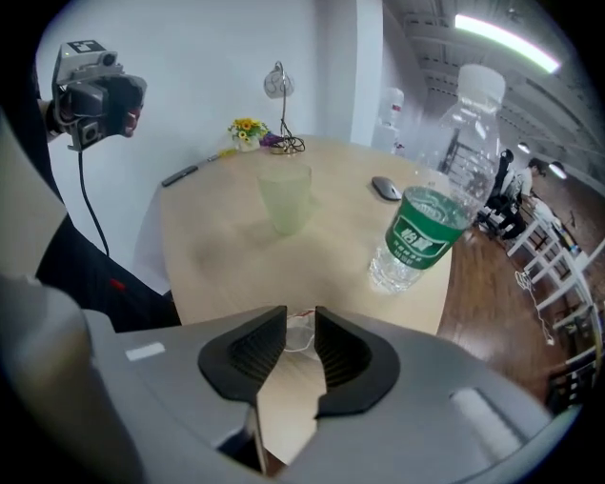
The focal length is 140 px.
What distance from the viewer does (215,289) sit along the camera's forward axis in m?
0.178

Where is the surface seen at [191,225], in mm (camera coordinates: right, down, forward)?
(-245, -36, 272)

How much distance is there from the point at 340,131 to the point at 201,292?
1.396 metres

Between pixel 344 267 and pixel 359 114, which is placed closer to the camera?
pixel 344 267

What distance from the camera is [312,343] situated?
13.1cm

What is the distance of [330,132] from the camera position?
1.076 m

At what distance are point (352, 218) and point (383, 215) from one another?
0.072 metres

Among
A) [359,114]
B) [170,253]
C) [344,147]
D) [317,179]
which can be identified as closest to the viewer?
[170,253]

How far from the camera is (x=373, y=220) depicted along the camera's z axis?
26.2 centimetres

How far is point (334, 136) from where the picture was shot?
107.7 cm

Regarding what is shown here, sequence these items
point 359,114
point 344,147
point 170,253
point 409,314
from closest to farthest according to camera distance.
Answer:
point 409,314
point 170,253
point 344,147
point 359,114

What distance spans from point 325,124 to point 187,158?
1125mm

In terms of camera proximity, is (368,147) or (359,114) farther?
(359,114)

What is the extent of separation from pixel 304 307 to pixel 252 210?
0.225 meters

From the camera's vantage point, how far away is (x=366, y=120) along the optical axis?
1021 mm

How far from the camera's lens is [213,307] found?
0.161 meters

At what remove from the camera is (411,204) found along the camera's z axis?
0.323 feet

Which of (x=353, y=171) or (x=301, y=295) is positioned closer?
(x=301, y=295)

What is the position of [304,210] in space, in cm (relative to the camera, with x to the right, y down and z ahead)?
(0.3, -5.0, 22.1)

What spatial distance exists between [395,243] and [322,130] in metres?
1.400

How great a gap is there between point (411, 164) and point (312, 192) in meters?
0.559

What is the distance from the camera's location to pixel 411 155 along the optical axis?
121.17 inches

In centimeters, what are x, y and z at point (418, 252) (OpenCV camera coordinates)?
(9.9, 0.9, 10.4)
